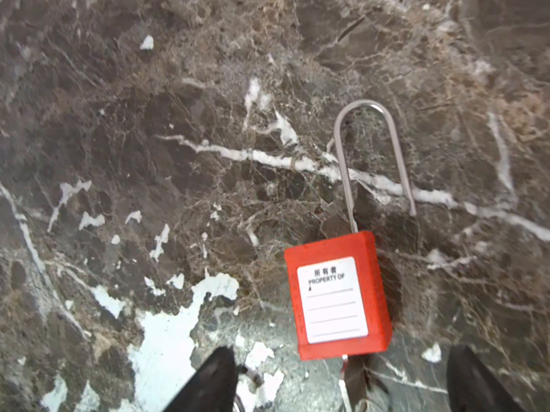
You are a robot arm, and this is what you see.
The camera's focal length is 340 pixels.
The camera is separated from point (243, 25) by 19.4 cm.
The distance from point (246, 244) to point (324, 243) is 5.4 cm.
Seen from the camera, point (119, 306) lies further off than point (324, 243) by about 7.9 cm.
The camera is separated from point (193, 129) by 20.8 cm.
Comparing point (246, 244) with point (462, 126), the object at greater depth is point (246, 244).
